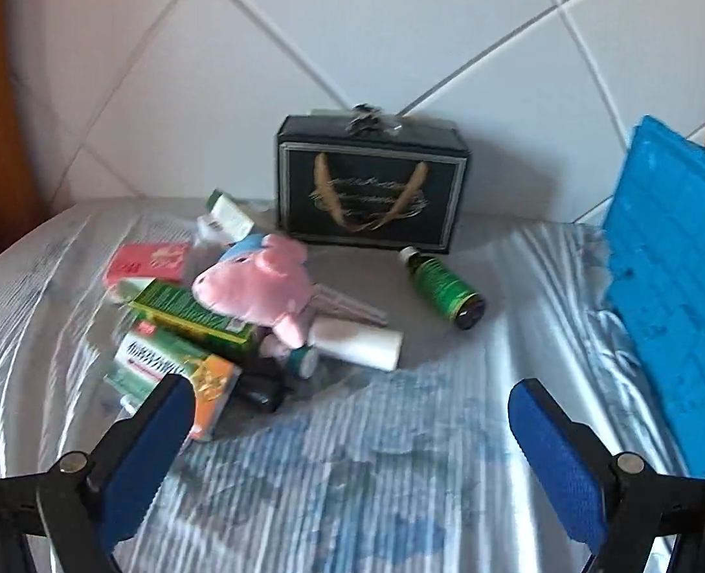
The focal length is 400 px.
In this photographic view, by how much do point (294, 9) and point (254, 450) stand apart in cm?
60.0

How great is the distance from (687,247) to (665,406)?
0.192m

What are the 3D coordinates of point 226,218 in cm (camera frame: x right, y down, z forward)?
(-18.6, -9.9, 56.2)

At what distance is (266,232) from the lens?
1.784 feet

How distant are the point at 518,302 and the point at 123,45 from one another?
2.500 ft

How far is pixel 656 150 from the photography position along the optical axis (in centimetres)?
37.3

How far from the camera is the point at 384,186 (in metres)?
0.542

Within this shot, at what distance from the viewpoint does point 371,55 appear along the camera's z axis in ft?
1.811

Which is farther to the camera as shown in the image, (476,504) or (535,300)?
(535,300)

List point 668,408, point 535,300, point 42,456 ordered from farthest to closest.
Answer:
1. point 535,300
2. point 668,408
3. point 42,456

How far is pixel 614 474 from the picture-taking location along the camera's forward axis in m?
0.065

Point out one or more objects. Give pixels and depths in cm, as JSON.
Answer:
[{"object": "striped bedsheet", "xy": [350, 509], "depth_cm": 31.6}, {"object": "green carton", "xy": [191, 315], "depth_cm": 40.8}, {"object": "black gift bag", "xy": [373, 182], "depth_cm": 54.0}, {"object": "green bottle", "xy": [444, 286], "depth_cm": 49.3}, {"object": "pink plush", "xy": [259, 283], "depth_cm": 36.2}, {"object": "white tube", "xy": [363, 341], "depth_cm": 42.6}]

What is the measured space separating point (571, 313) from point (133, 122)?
79.4 cm

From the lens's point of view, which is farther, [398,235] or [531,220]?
[531,220]

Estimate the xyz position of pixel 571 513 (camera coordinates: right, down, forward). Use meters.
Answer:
(0.050, 0.053, 0.071)

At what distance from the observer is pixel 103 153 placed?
0.630 m

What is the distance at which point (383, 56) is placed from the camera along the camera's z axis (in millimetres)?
552

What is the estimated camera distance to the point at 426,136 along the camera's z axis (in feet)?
1.757
